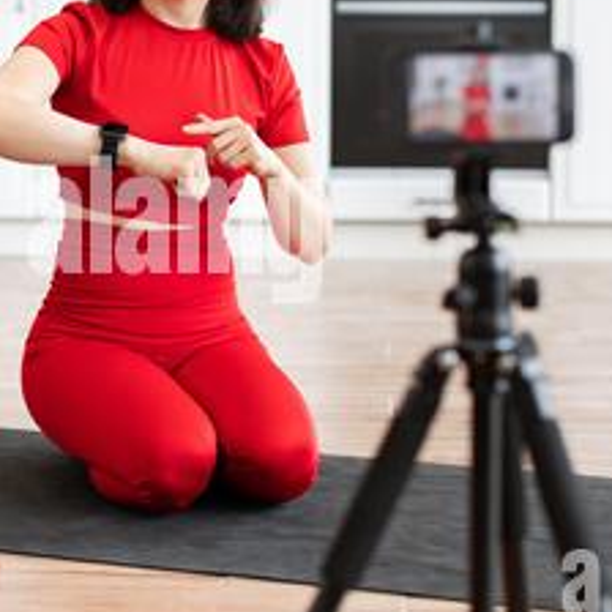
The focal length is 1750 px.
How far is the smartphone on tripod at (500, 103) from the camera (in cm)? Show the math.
Endpoints: (406, 97), (573, 97)
Actual span ≈ 11.1 cm
Span in pixels = 573 - 406 = 167 px
Distance from the camera = focal length * actual span / span in pixels = 1750 * 11.1 / 167 = 116.3 cm
